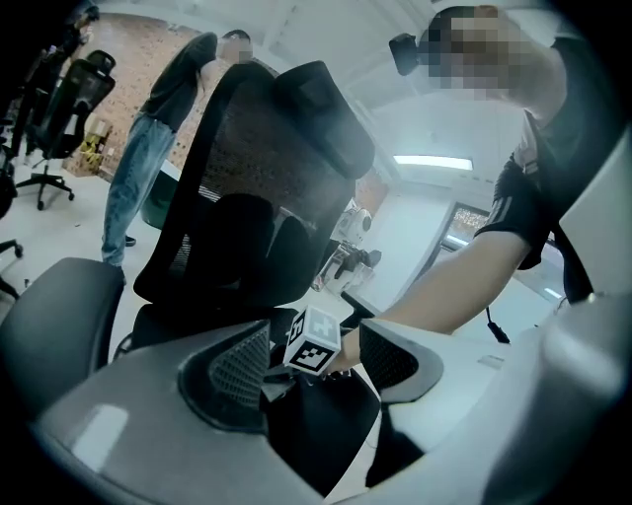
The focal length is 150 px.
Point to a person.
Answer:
[148, 148]

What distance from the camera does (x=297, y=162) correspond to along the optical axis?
0.345 m

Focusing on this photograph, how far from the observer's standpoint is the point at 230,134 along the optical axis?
0.220 m

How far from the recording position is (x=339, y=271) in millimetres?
2509

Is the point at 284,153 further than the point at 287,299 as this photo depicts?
No

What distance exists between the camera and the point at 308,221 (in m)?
0.440

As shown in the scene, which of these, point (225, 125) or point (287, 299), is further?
point (287, 299)

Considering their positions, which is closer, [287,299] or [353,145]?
[353,145]

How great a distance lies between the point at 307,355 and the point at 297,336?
0.031 meters

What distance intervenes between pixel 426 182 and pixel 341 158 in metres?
3.126

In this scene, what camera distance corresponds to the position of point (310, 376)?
20.2 centimetres

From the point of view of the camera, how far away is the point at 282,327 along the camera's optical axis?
1.404ft

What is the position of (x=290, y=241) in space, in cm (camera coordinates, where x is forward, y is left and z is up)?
(41.7, 7.2, 2.7)

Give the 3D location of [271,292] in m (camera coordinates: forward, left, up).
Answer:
(0.450, 0.143, -0.132)

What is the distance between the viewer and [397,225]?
262.8cm

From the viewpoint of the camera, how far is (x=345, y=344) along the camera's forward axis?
0.720 ft

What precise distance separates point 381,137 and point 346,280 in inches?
99.10

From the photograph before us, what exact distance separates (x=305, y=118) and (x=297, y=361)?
1.626 feet
